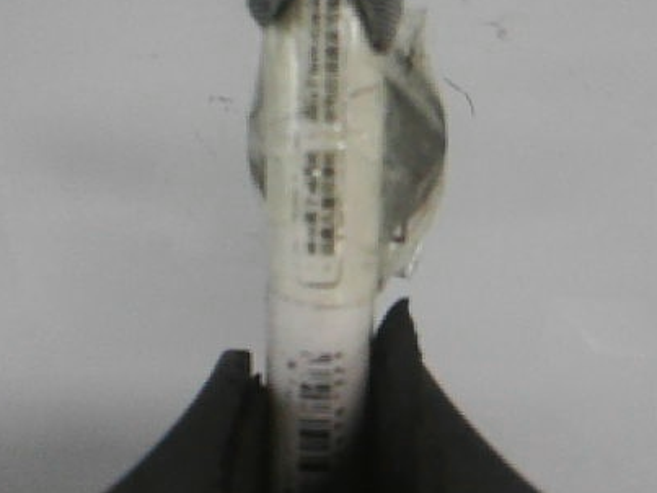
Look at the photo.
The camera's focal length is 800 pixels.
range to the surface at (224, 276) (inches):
10.8
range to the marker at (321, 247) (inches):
4.0
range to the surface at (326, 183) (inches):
3.9
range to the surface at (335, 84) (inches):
3.9
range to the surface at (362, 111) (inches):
3.9
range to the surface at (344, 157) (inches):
3.9
